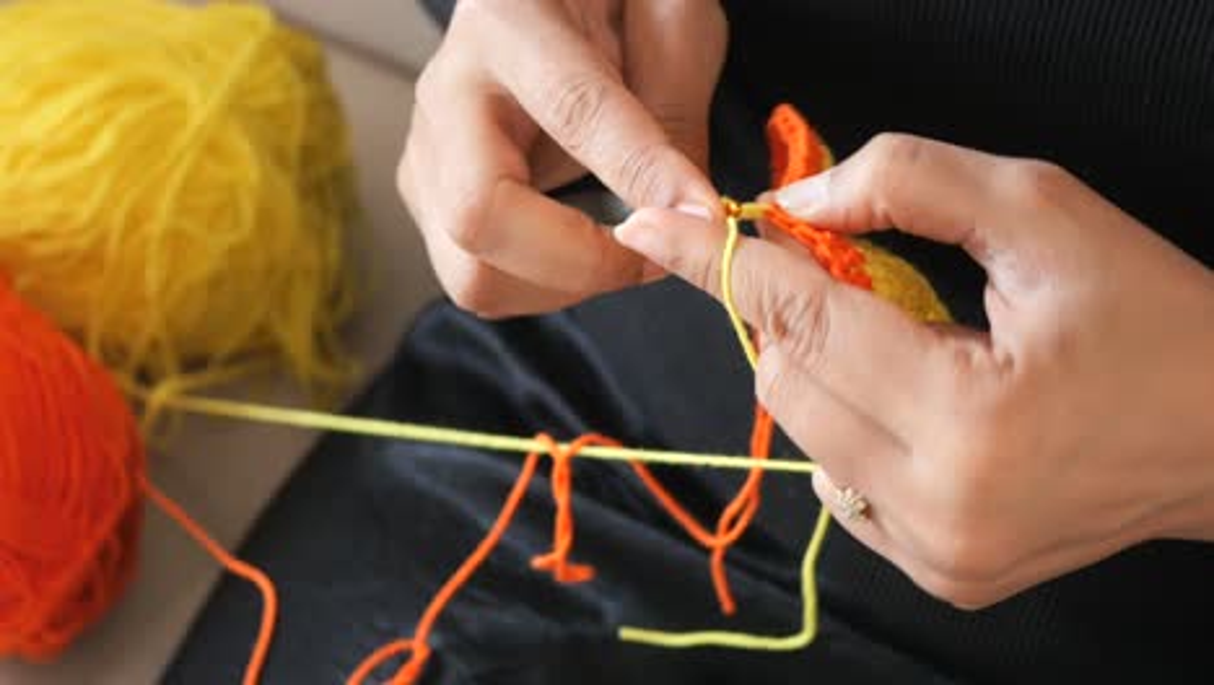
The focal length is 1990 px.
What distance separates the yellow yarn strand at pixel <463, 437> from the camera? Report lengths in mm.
453 mm.
